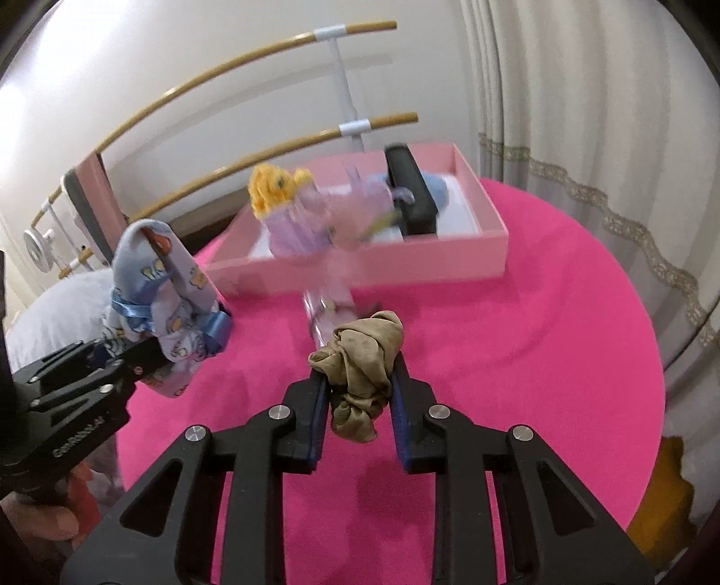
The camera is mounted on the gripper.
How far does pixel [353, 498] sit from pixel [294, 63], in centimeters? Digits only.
164.6
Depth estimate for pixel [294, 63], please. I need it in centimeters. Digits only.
106.3
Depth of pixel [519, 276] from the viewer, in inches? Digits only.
8.6
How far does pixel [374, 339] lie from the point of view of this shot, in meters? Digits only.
0.108
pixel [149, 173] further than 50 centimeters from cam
Yes
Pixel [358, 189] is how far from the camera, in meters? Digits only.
0.205
